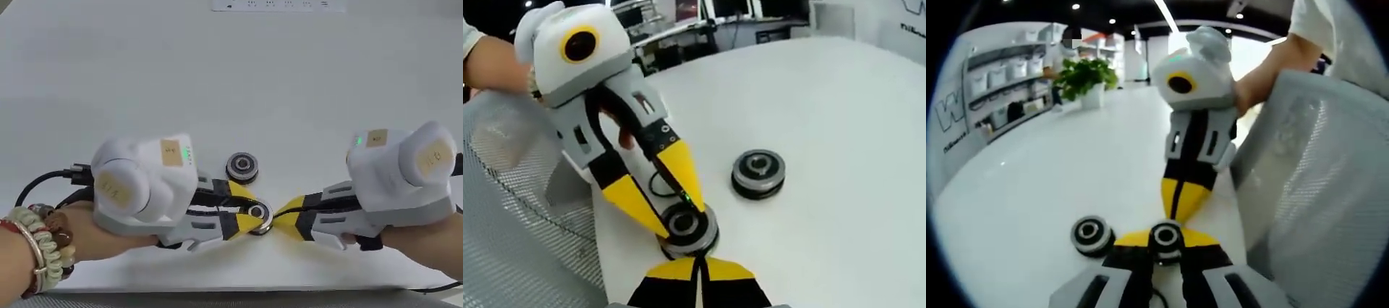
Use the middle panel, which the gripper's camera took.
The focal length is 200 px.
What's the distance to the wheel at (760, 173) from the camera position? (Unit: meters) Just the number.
0.146
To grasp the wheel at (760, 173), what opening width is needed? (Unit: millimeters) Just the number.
41
